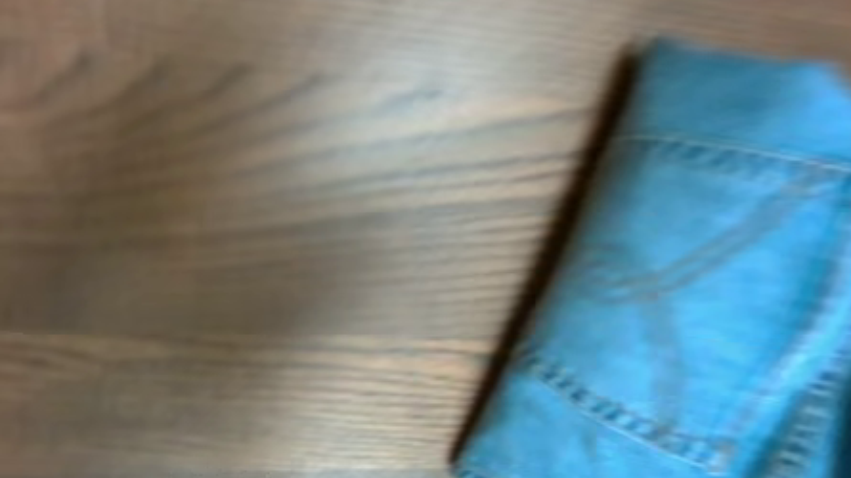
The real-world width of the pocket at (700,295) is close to 0.12 m.
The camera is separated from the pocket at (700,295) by 0.26 m.
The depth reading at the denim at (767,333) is 0.27 m.
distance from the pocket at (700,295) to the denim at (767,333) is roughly 0.04 m
